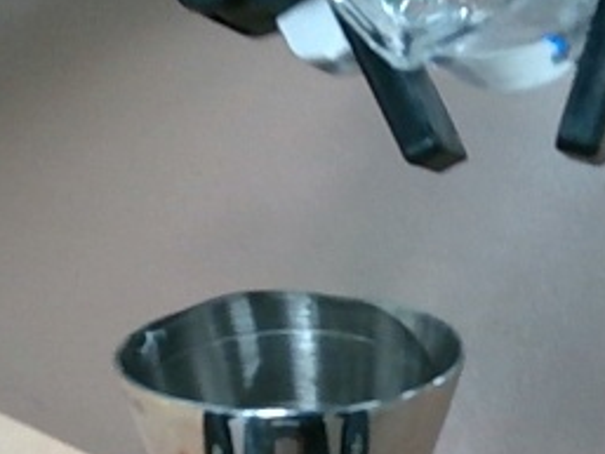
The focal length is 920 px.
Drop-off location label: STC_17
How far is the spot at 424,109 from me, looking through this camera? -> About 7.4 inches
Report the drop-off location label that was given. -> The drop-off location label is STC_17.
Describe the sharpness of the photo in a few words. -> Somewhat soft and slightly blurry
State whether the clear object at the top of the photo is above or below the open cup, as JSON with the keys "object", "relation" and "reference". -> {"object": "clear object", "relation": "above", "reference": "open cup"}
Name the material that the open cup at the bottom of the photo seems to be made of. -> Shiny metal, likely steel
